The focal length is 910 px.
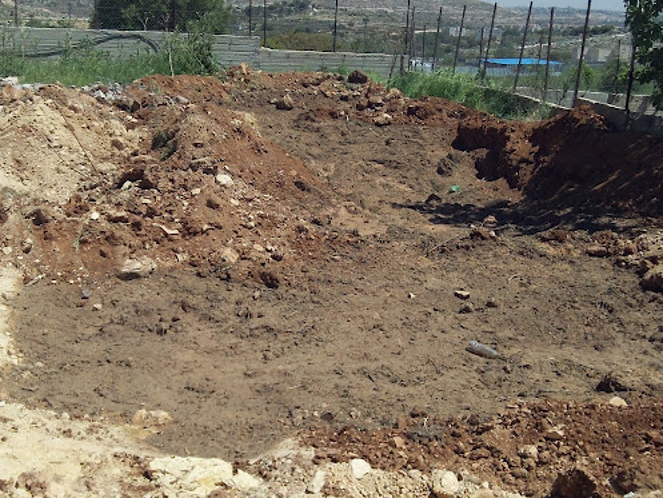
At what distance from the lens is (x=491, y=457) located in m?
6.11

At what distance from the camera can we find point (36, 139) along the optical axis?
11.2 m

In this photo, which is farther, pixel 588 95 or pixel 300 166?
pixel 588 95

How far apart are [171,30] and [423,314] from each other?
14870mm

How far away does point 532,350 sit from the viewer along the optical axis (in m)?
8.19

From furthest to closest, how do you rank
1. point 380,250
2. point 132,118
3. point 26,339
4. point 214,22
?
point 214,22 > point 132,118 > point 380,250 > point 26,339

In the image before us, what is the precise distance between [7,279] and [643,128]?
30.9 feet

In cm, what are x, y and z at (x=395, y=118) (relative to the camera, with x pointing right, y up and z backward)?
(117, 240, -1686)

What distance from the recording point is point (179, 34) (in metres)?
19.6

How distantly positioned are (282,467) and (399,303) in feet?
11.7

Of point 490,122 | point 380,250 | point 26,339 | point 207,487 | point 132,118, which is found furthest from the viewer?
point 490,122

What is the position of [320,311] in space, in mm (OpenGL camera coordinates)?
(-107, -616, -8971)

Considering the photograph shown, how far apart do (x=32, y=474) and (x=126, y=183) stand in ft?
19.3

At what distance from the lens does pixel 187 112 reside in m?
12.8

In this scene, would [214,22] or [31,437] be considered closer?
[31,437]

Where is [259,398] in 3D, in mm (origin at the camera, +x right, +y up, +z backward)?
(-565, -1171, -7119)

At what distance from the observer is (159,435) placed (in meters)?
6.49

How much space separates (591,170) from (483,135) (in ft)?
9.26

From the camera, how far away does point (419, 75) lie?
21.1 m

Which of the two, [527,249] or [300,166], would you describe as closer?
[527,249]

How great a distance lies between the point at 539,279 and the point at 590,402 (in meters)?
3.42

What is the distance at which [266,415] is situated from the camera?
6.81 meters

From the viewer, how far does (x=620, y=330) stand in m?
8.76
